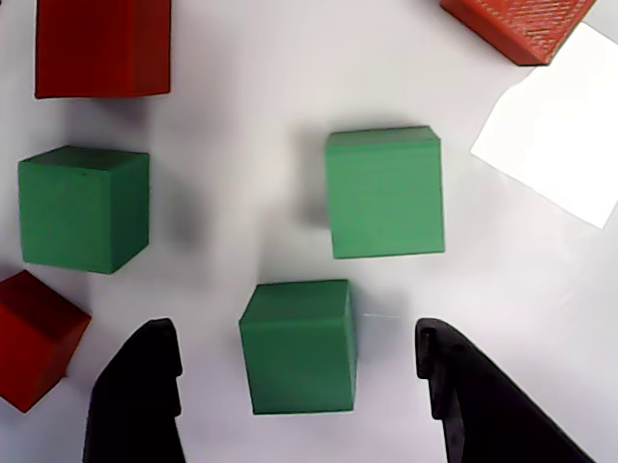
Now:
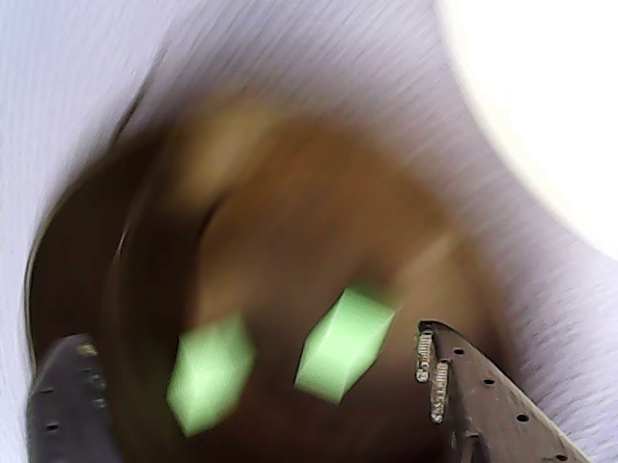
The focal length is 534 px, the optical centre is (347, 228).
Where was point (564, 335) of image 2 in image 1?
out of view
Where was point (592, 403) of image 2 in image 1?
out of view
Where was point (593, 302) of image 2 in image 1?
out of view
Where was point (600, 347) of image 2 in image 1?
out of view
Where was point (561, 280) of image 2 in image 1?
out of view
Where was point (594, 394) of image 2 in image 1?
out of view
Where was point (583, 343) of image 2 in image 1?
out of view
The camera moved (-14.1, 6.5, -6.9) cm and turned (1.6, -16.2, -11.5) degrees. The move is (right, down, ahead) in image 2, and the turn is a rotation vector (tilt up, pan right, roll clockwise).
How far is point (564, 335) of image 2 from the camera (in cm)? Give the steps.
Match in image 1: out of view, so can't triangulate
Depth by eye ~ 21.9 cm
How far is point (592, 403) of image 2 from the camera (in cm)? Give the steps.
Match in image 1: out of view, so can't triangulate
Depth by eye ~ 21.7 cm
